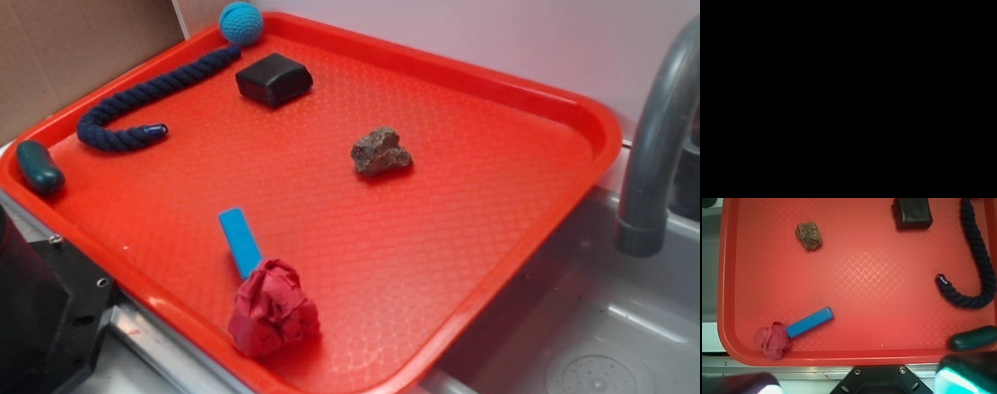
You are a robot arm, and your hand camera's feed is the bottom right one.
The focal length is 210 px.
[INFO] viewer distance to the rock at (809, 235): 28.2 centimeters
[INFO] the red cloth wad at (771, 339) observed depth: 26.1 centimeters
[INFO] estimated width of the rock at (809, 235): 3.2 centimeters
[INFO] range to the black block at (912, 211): 28.0 centimeters
